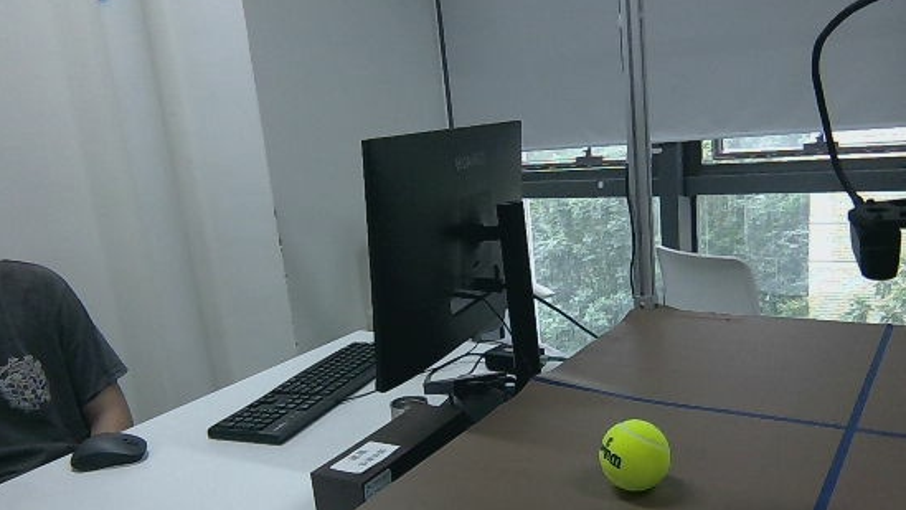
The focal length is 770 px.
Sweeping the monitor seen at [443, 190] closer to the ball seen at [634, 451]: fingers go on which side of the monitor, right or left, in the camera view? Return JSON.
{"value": "left"}
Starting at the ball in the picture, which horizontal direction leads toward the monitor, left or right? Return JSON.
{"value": "left"}
